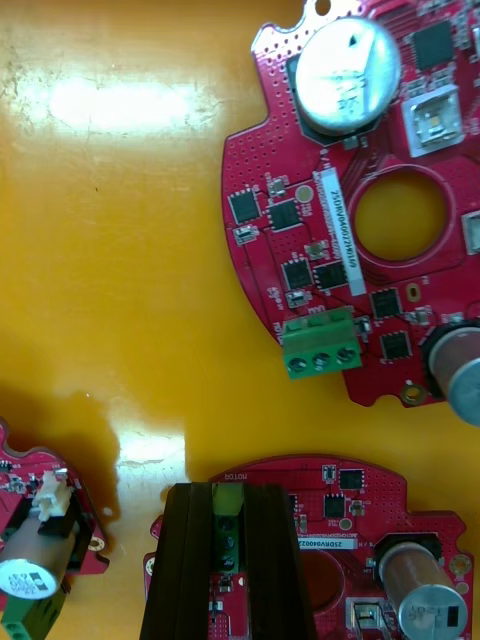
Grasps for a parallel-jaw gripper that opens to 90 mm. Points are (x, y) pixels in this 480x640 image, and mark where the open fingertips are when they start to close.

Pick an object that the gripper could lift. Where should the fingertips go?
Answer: [[297, 272], [331, 395]]

